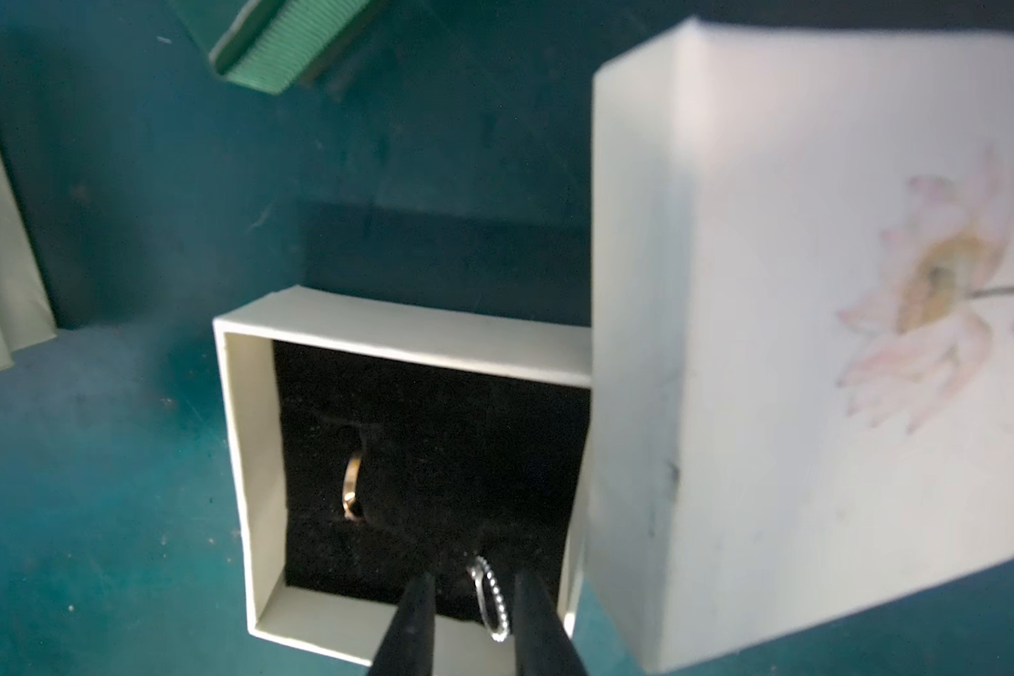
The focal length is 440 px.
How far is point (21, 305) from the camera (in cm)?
13.2
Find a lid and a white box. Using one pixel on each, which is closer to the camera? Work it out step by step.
Lid: at (840, 201), depth ≈ 5.8 cm
White box: at (337, 626), depth ≈ 11.9 cm
Comparison: 5.8 < 11.9
Closer: lid
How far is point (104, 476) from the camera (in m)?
0.159
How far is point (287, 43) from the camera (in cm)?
8.2
